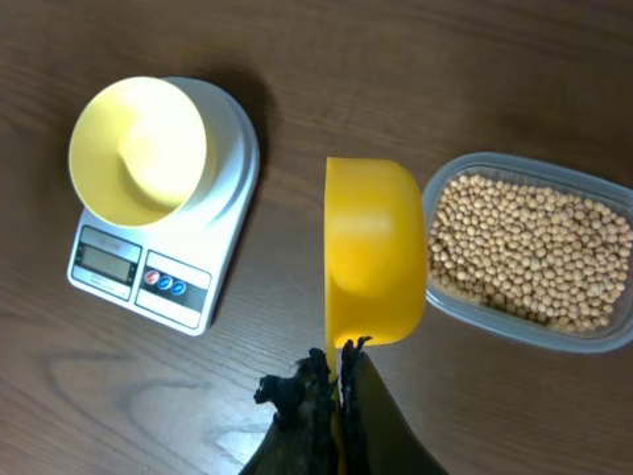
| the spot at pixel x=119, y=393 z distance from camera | 41.8 centimetres |
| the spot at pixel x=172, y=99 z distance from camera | 34.0 centimetres |
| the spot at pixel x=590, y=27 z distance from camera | 35.4 centimetres |
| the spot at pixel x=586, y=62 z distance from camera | 35.3 centimetres |
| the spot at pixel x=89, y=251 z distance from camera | 40.9 centimetres |
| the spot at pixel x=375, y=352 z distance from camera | 37.4 centimetres |
